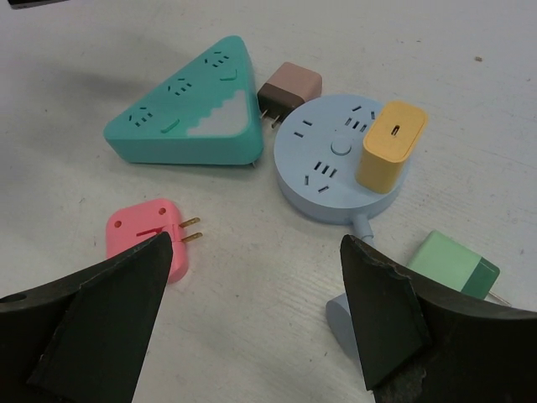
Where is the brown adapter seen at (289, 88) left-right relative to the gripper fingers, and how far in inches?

0.9 inches right

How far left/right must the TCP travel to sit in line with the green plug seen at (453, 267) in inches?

4.7 inches right

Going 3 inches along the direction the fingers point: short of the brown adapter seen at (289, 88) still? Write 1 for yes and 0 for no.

1

